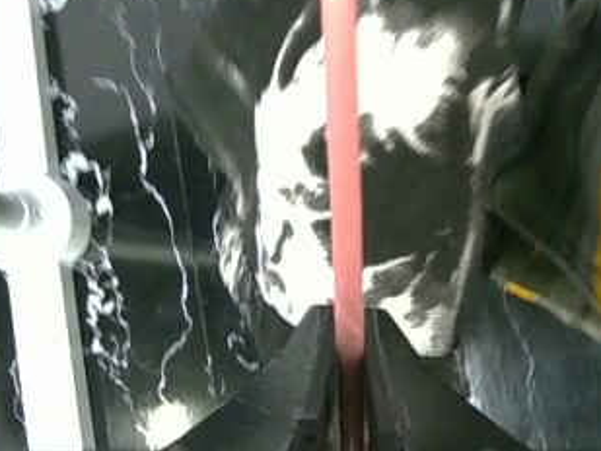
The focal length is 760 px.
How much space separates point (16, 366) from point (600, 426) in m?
0.327

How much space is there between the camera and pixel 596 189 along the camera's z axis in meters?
0.232

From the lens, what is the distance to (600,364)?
0.396 m

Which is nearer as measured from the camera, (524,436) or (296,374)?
(296,374)

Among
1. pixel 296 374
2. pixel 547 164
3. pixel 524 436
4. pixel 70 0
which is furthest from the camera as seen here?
pixel 70 0

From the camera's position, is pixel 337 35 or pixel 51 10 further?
pixel 51 10

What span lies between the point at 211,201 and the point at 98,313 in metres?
0.091

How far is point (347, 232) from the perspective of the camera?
12.3cm

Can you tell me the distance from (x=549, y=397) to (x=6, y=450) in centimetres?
30.5

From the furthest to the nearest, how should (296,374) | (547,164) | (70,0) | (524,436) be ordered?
(70,0), (524,436), (547,164), (296,374)

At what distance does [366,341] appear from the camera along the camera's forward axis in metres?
0.128

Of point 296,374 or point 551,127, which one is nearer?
point 296,374

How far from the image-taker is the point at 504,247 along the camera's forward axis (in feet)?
1.312

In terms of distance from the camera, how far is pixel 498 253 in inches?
15.97

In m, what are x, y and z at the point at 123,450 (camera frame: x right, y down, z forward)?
(-0.098, 0.126, 0.433)

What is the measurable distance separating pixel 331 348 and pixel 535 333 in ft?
1.007

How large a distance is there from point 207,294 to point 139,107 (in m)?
0.117

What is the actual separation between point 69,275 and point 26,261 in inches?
1.00

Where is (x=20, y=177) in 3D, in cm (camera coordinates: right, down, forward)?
(-15.4, -2.6, 43.2)

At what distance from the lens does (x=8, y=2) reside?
0.452 m

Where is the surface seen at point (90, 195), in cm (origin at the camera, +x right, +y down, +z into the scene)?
(-12.1, -1.8, 45.3)

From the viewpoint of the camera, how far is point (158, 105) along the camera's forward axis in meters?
0.452

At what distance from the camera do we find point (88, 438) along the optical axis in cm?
42.6
